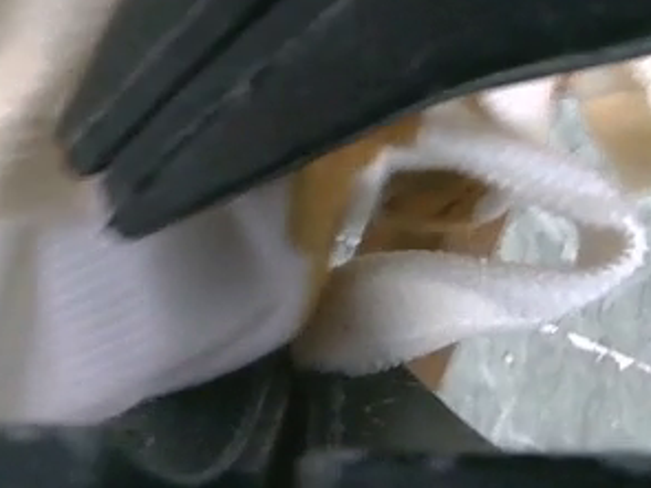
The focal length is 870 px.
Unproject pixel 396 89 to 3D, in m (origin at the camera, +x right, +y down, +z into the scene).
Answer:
(0.004, -0.008, 0.045)

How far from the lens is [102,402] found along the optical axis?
0.296 feet

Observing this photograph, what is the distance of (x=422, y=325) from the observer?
10.1 cm

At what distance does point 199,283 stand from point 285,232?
0.033 feet

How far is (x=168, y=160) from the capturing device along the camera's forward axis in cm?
6.5

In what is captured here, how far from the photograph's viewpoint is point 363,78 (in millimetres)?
45

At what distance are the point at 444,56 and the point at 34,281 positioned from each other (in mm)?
59

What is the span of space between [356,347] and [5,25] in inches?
2.02

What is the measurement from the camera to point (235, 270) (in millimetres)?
87

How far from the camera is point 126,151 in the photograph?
2.67 inches

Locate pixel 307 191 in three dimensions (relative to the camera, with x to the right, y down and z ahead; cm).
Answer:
(-0.2, -0.5, 8.4)

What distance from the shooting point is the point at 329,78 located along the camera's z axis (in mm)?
47

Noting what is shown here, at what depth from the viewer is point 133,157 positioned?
68mm

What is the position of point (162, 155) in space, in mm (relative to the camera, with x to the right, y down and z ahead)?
(-12, -7, 65)

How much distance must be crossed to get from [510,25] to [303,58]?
0.51 inches

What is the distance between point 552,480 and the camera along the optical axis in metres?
0.034
